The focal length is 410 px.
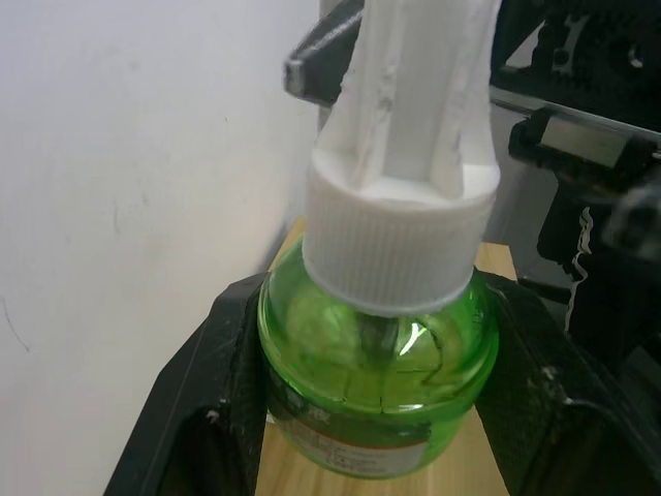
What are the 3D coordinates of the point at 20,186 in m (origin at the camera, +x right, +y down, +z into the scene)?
(-0.128, -0.025, 0.167)

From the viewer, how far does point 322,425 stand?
64 millimetres

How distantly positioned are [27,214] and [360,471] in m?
0.17

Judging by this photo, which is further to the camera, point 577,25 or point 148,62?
point 148,62

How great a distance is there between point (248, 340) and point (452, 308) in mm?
33

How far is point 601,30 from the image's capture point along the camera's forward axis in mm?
104

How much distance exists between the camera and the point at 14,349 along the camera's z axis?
0.574 feet

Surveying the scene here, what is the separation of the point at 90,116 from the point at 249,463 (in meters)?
0.20

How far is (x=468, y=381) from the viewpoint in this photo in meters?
0.07

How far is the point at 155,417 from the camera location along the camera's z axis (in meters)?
0.06

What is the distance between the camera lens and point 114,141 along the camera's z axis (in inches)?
8.63

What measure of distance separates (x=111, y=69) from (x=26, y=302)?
0.12 m

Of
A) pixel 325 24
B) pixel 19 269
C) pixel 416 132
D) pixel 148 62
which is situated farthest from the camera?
pixel 148 62

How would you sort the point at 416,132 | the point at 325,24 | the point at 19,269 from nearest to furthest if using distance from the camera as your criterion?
1. the point at 416,132
2. the point at 325,24
3. the point at 19,269

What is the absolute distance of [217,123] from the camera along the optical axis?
1.086 ft

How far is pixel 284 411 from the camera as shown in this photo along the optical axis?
0.224 feet

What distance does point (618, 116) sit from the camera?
0.11m

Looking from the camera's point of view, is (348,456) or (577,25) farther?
(577,25)

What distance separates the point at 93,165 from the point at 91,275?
57 mm

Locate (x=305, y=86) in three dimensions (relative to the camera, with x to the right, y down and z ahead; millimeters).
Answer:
(-5, -30, 77)

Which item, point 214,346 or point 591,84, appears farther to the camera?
point 591,84

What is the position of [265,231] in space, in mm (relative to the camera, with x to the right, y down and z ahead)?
(-75, -17, 482)

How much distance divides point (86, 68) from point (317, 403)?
0.678ft
